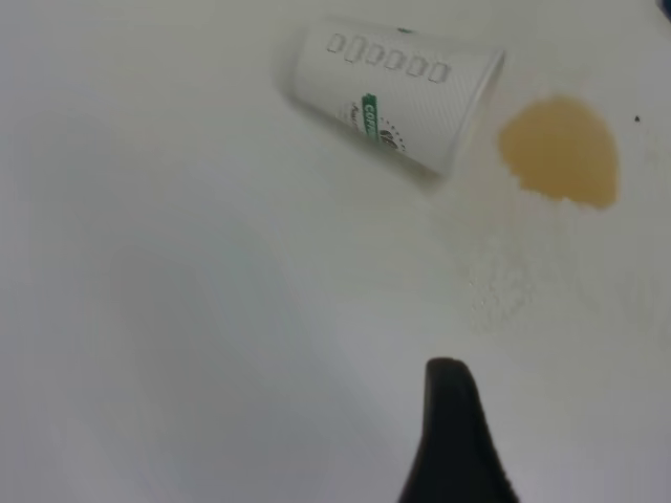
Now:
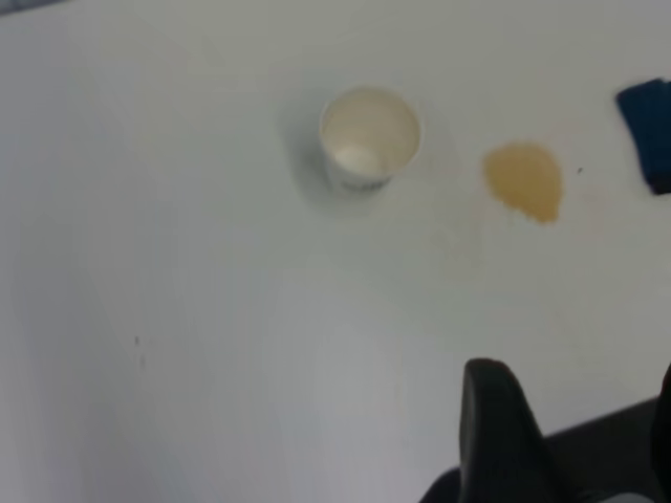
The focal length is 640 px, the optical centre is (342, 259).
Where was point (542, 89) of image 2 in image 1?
[554, 21]
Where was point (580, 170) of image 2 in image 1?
[634, 120]
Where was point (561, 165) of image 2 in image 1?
[607, 119]
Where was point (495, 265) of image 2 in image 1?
[551, 285]
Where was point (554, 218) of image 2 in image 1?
[616, 197]
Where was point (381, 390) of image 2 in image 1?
out of view
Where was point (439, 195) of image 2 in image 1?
[448, 204]
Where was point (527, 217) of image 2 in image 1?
[579, 205]
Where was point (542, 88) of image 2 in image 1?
[553, 19]
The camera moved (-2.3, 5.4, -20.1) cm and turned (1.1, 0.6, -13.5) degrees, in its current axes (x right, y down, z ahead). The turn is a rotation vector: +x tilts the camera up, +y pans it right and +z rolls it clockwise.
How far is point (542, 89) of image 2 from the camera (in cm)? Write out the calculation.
In image 1: (554, 21)
Lens distortion: small
Corrected for the turn = (554, 21) rotated by (-1.1, -0.6, 13.5) degrees = (593, 90)
Parallax in x = 593 - 542 = 51 px
Pixels from centre = 593 - 342 = 251 px
Depth = (focal length × move right - pixels from centre × move ahead) / parallax = (640 × (-2.3) - 251 × (-20.1)) / 51 = (-1472 - (-5045.1)) / 51 = 3573.1 / 51 = 70.1 cm
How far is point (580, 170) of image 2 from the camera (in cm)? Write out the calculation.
In image 1: (634, 120)
Lens distortion: small
Corrected for the turn = (634, 120) rotated by (-1.1, -0.6, 13.5) degrees = (648, 204)
Parallax in x = 648 - 580 = 68 px
Pixels from centre = 648 - 342 = 306 px
Depth = (focal length × move right - pixels from centre × move ahead) / parallax = (640 × (-2.3) - 306 × (-20.1)) / 68 = (-1472 - (-6150.6)) / 68 = 4678.6 / 68 = 68.8 cm
